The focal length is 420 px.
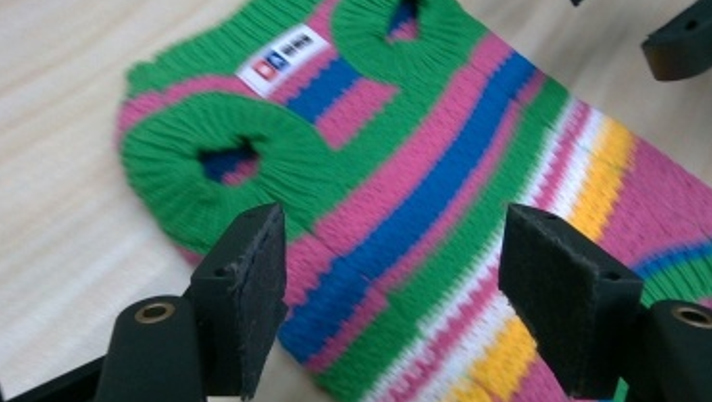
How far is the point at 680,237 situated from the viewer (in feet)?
0.544

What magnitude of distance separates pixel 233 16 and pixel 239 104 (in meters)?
0.047

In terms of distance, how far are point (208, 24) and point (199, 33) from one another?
0.053 feet

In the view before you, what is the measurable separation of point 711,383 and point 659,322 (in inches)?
0.47

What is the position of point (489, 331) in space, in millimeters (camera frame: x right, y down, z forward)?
(44, 43, 136)

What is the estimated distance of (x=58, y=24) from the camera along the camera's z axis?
166 millimetres

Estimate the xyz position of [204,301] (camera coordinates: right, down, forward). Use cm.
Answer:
(-2.5, 1.6, 6.8)

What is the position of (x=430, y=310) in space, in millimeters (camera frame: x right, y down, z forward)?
(24, 36, 135)

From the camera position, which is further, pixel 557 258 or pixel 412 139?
pixel 412 139

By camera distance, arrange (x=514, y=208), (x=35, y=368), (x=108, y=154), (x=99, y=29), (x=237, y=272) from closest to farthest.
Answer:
1. (x=237, y=272)
2. (x=514, y=208)
3. (x=35, y=368)
4. (x=108, y=154)
5. (x=99, y=29)

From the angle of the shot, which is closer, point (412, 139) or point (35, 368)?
point (35, 368)

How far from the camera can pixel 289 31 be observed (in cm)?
17.4

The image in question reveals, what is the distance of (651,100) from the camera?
20.8 cm

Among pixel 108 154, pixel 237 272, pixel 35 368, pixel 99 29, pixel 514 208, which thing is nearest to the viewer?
pixel 237 272

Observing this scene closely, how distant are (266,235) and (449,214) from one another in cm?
8.4

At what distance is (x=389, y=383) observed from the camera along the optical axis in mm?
125

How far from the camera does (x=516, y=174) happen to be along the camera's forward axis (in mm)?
165

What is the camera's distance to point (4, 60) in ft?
0.508

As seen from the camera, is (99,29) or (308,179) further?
(99,29)

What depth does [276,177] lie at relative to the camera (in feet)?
0.459

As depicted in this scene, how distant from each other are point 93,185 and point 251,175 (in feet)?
0.174

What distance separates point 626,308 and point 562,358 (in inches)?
0.62

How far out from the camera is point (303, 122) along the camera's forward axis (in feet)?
0.515
